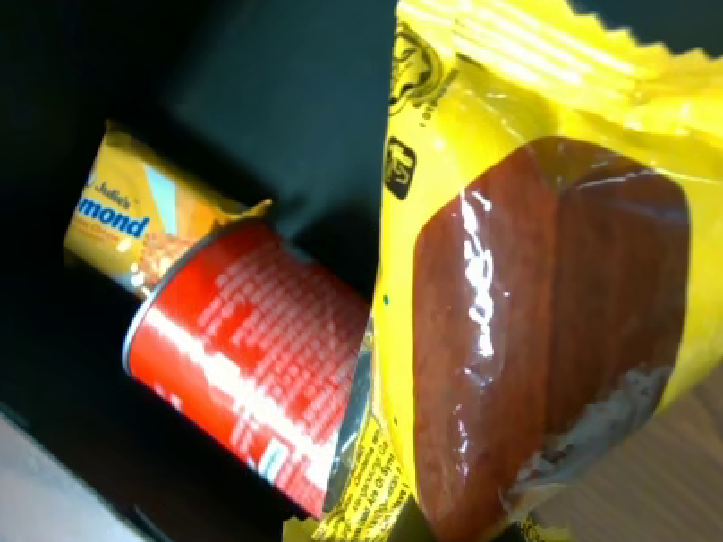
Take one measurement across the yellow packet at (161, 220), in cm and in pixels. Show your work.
Actual size ≈ 4.7 cm
Edge pixels: (128, 289), (184, 175)
Apparent size = √((184 - 128)² + (289 - 175)²) = 127 px
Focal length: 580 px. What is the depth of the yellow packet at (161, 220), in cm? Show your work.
Depth = focal length · actual size / apparent size = 580 · 4.7 / 127 = 21.5 cm
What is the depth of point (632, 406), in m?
0.069
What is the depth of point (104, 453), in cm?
17.9
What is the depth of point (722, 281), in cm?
6.5
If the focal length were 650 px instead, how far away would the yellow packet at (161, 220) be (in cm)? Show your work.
Depth = focal length · actual size / apparent size = 650 · 4.7 / 127 = 24.1 cm
